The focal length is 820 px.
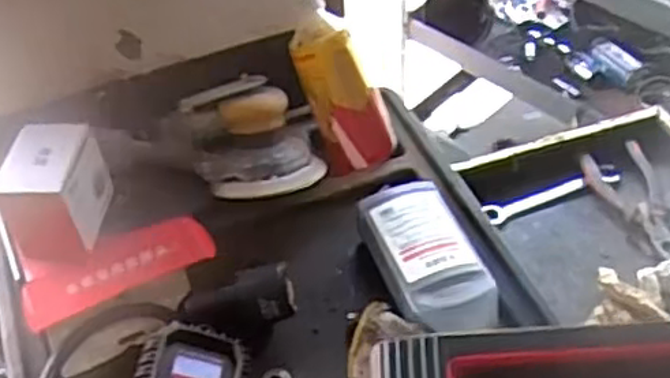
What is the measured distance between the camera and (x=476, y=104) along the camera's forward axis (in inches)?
67.80

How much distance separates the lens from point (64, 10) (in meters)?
0.656

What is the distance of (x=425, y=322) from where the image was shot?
64.7 centimetres

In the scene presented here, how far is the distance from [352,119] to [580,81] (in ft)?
2.716

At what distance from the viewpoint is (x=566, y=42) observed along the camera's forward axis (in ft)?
4.950

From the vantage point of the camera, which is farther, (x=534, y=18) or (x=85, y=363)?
(x=534, y=18)

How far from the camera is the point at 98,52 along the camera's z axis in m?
0.691

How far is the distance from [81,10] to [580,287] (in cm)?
58.7

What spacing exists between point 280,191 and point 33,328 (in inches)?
8.97

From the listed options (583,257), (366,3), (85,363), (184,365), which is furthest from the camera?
(366,3)

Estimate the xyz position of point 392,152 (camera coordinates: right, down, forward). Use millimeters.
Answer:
(55, -35, 786)

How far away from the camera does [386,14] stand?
1.502 meters

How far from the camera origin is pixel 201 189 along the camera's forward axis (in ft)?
2.348

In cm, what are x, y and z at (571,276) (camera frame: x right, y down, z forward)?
(26.1, 9.7, 90.8)

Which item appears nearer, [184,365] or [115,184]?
[184,365]

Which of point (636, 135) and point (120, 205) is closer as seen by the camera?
point (120, 205)

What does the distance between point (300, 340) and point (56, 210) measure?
0.221m

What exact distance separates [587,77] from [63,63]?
3.385ft

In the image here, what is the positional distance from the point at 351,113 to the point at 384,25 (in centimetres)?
79.5

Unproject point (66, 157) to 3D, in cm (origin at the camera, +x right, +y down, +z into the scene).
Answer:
(-20.2, -2.4, 61.9)

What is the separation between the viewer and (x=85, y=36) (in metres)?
0.677

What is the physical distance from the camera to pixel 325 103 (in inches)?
29.71

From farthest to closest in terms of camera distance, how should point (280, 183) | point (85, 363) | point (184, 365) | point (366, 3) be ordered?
point (366, 3), point (280, 183), point (85, 363), point (184, 365)
